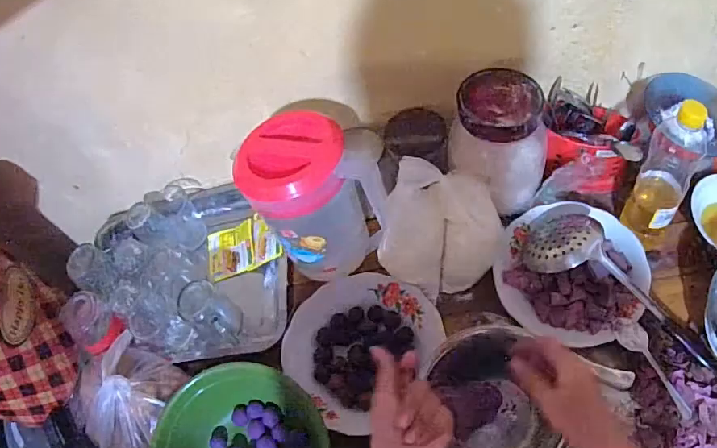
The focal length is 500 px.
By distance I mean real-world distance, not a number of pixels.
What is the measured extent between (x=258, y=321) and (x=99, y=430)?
0.28m

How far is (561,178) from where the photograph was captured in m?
0.65

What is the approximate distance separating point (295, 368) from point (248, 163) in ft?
0.85

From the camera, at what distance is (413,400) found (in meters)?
0.40

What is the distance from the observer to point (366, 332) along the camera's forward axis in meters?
0.63

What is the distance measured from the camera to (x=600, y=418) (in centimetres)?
35.4

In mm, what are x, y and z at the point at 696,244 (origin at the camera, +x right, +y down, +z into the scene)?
(498, 11, 619)

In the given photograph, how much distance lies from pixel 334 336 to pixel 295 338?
2.09 inches

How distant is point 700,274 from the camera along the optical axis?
60.0 cm

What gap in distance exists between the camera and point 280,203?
0.55 m

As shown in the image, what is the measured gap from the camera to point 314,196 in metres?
0.55

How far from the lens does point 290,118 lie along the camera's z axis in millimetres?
569

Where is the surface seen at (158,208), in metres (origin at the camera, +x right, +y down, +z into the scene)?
(-0.320, -0.036, 0.750)

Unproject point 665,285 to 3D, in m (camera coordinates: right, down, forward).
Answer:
(0.427, 0.073, 0.598)

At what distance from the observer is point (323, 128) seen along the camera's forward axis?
0.54m
